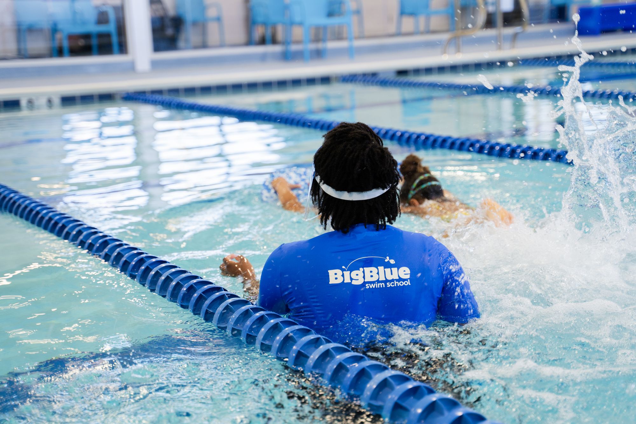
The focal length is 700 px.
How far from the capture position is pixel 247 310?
2324 mm

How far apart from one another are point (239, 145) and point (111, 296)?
3.41 meters

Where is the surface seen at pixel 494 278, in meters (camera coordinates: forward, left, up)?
(2.64, -0.67, -0.25)

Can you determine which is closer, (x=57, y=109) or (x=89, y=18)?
(x=57, y=109)

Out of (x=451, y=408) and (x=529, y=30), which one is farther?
(x=529, y=30)

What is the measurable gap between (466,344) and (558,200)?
2.19 m

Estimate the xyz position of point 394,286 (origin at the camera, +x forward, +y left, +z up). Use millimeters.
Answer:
(1925, -209, -205)

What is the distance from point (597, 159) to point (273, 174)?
6.25 ft

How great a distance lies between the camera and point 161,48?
11.2 m

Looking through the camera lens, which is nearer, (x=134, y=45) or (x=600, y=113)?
(x=600, y=113)

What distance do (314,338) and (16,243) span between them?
2.27 m

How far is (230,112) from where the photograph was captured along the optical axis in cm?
776

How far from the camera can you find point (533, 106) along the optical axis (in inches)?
294

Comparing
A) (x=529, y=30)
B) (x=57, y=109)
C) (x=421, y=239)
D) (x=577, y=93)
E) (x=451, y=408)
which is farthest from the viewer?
(x=529, y=30)

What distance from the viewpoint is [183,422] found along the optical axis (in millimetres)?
1822

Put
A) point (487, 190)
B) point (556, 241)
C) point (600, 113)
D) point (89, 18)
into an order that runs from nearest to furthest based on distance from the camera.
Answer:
point (556, 241), point (487, 190), point (600, 113), point (89, 18)

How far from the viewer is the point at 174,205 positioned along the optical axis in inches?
168

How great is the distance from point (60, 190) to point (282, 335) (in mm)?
3118

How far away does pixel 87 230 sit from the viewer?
3543 mm

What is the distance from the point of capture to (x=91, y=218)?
404 cm

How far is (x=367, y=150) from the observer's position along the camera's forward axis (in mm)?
1833

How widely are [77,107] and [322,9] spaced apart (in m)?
4.19

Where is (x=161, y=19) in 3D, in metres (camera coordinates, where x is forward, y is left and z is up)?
(11.02, 2.47, 3.03)
